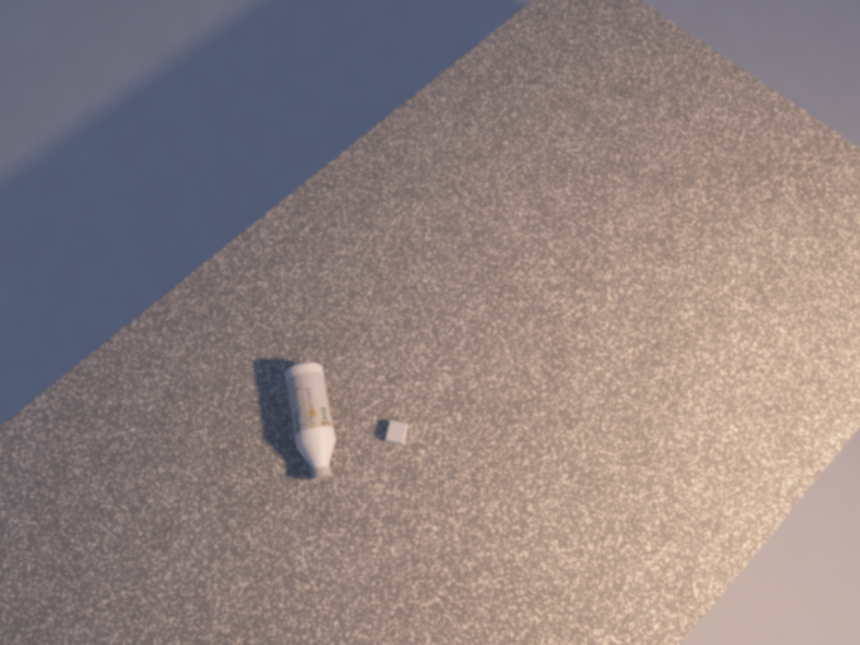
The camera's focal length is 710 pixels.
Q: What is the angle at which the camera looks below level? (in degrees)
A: 67
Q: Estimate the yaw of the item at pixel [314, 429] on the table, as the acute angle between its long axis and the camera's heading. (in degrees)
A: 11
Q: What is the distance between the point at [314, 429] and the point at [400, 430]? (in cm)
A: 13.6
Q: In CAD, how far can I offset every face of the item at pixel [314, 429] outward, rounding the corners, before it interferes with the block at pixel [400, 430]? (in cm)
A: 7.8
